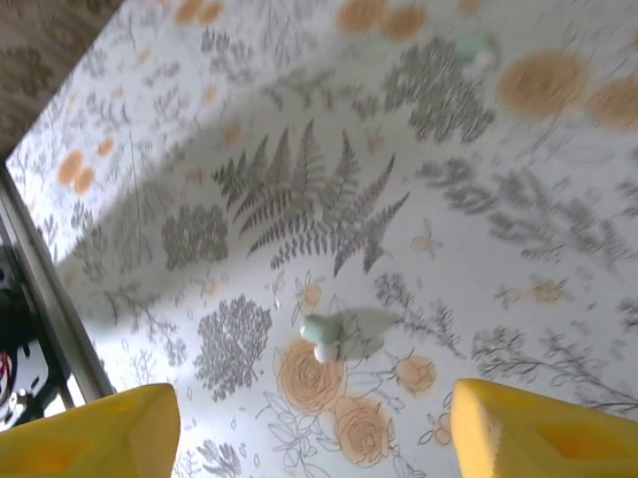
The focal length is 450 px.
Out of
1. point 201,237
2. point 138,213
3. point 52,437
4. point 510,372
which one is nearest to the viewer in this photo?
point 52,437

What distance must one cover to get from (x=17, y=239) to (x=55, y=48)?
28.6 cm

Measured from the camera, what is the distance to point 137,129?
1.364 feet

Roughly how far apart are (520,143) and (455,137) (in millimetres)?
34

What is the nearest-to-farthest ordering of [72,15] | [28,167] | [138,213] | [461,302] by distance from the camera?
[461,302], [138,213], [28,167], [72,15]

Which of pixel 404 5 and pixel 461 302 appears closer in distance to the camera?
pixel 461 302

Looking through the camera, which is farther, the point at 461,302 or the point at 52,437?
the point at 461,302

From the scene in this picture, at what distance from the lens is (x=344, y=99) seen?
0.30 m

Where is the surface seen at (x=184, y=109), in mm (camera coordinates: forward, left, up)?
(389, 118, 114)

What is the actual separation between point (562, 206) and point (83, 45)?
63.9cm

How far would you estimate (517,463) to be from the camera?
0.221 feet

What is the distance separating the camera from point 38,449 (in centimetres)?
7.0

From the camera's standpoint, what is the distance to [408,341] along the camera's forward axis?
22.2 cm

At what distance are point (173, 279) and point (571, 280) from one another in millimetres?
249

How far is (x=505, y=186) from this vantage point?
22.6 centimetres

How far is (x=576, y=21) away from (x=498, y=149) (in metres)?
0.08

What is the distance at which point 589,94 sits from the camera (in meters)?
0.22

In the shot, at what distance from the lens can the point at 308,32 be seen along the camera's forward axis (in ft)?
1.12

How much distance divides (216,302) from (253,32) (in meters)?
0.23

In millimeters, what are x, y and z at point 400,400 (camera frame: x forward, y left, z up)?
(215, -39, -77)

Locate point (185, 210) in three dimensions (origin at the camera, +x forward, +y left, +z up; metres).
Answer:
(0.341, 0.102, 0.022)

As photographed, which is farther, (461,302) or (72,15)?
(72,15)

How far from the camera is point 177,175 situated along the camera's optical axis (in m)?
0.36
